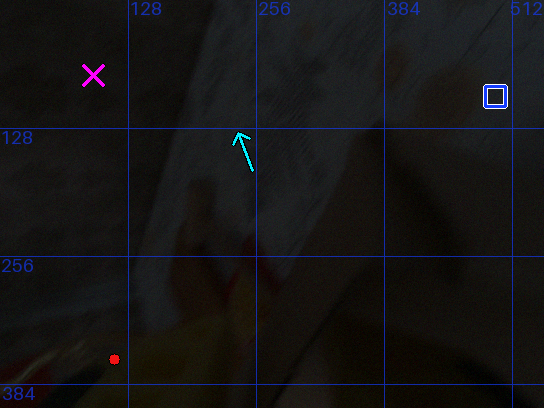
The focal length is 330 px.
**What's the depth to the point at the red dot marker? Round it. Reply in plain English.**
0.07 meters.

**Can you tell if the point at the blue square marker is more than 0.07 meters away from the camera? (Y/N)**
Y.

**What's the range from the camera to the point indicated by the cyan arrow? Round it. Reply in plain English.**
It's roughly 0.32 meters from the lens.

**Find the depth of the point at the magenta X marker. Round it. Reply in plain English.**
About 0.36 meters from the camera.

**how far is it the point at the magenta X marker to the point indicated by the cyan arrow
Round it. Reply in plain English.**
Around 0.19 meters, point to point.

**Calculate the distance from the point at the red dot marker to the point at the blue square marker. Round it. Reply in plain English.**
0.17 meters

